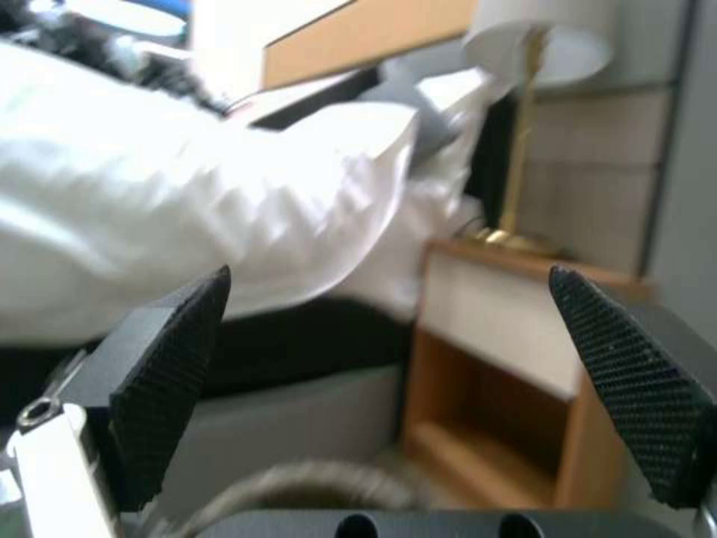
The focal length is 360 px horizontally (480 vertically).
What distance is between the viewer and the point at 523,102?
2.695 ft

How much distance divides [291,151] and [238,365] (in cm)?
27.9

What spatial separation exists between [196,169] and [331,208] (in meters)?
0.21

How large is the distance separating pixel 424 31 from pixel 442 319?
87.0cm

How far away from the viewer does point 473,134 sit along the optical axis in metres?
0.94

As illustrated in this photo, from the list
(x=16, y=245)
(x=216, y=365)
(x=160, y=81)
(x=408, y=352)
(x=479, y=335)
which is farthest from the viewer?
(x=160, y=81)

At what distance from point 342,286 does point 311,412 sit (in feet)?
0.63

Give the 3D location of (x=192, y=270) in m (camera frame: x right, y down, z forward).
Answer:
(-0.227, 0.002, 0.495)

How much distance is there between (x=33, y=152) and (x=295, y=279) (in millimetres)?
331

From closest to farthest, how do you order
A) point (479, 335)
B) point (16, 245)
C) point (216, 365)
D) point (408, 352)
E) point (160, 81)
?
point (16, 245)
point (216, 365)
point (479, 335)
point (408, 352)
point (160, 81)

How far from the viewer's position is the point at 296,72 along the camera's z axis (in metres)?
2.06

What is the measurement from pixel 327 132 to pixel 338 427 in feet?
1.46

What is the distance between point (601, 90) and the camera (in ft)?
2.77

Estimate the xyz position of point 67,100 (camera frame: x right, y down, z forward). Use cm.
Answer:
(-34.4, -14.9, 42.6)

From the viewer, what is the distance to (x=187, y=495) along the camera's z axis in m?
0.57

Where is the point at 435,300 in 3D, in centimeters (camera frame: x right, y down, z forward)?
(17.3, 5.3, 82.8)

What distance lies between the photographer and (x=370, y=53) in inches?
60.61

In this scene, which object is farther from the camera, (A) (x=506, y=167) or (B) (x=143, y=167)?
(A) (x=506, y=167)

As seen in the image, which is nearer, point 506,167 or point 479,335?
point 479,335

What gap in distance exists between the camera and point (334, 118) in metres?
0.63

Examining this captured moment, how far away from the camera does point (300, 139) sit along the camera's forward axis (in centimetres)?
60.8

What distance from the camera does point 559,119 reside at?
926 millimetres
